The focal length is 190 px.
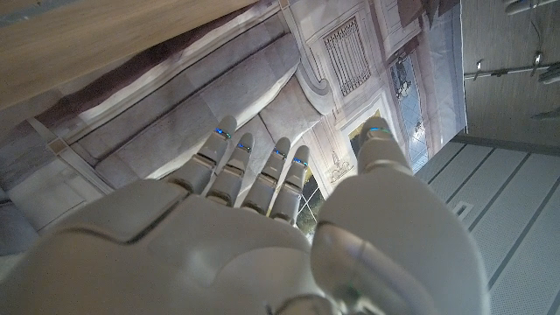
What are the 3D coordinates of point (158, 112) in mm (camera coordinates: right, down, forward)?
(-279, -109, 460)

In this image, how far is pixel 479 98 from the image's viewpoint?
5.527ft

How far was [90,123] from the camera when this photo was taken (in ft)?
1.348

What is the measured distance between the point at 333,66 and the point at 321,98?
10.0 cm

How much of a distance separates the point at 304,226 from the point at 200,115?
476mm

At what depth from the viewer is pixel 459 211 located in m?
1.500

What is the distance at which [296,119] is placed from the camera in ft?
2.015

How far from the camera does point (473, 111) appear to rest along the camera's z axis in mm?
1773

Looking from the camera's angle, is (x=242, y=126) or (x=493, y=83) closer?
(x=242, y=126)

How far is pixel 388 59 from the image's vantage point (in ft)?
2.341

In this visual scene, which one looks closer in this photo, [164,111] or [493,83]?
[164,111]

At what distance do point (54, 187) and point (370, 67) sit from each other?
918 millimetres

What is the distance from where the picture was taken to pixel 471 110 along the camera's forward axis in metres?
1.782

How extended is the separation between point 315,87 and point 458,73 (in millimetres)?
814

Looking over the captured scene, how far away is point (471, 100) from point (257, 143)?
219.8 centimetres

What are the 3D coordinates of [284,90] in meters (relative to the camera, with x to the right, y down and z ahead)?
(0.025, -0.196, 0.574)

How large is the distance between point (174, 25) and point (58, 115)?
28.9 centimetres

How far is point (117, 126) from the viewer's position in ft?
1.413

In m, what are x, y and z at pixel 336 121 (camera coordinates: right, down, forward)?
(0.211, -0.133, 0.680)

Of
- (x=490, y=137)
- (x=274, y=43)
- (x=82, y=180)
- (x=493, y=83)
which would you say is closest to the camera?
(x=82, y=180)

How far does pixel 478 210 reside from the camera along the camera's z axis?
4.776ft

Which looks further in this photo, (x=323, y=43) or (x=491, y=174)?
(x=491, y=174)

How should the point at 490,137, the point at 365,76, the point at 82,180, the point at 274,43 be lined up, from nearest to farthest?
1. the point at 82,180
2. the point at 274,43
3. the point at 365,76
4. the point at 490,137
